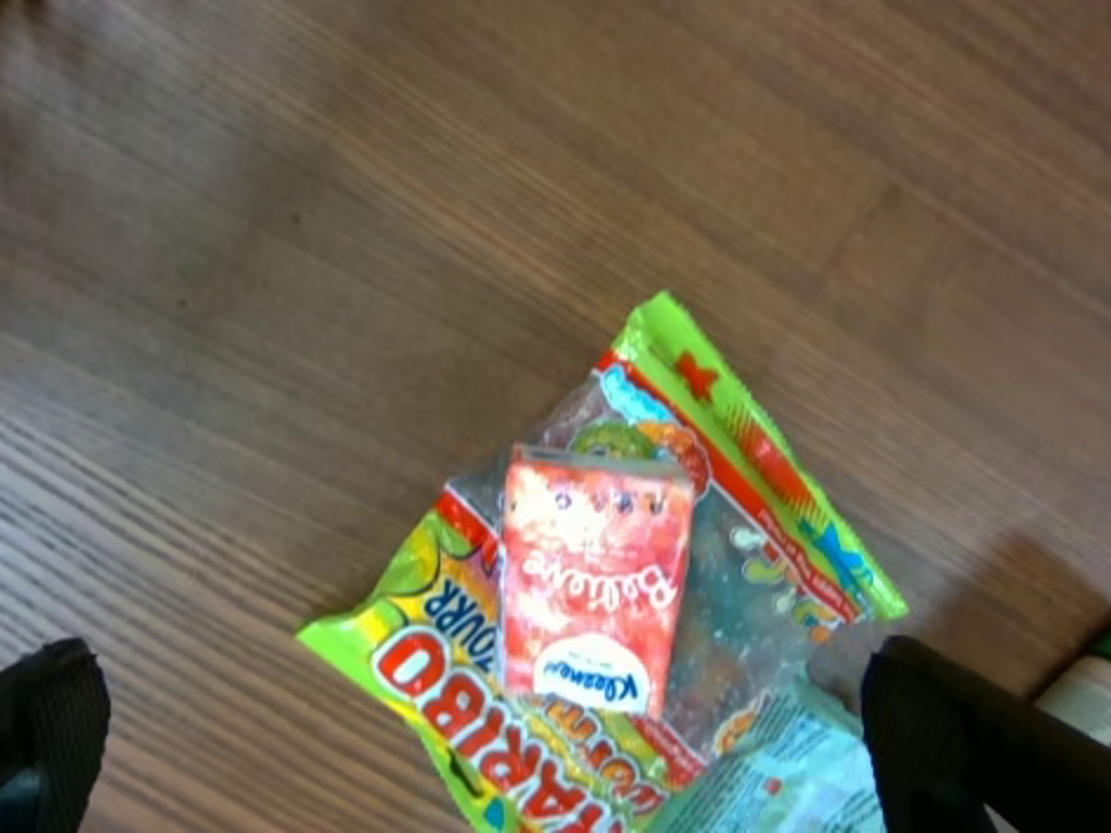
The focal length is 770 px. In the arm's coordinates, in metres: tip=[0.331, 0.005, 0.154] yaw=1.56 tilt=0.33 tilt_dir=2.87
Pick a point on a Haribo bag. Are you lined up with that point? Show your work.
Haribo bag: at (551, 763)
Going straight down, the gripper lands at: (443, 443)
Error right in the picture ~ 0.036 m
Error up in the picture ~ -0.105 m
Picture right, in the arm's axes = (cos(yaw), sin(yaw)) = (cos(1.56), sin(1.56)) = (0.011, 1.000)
Picture up, in the arm's axes = (-sin(yaw), cos(yaw)) = (-1.000, 0.011)
Move = error right * picture right + error up * picture up = 0.036 * (0.011, 1.000) + (-0.105) * (-1.000, 0.011) = (0.105, 0.035) m
Target = tip + move = (0.331, 0.005) + (0.105, 0.035) = (0.436, 0.040) m
Length of the move = sqrt(0.105**2 + 0.035**2) = 0.111 m
Lined up (within 0.02 m)? 0.111 >= 0.02, so no
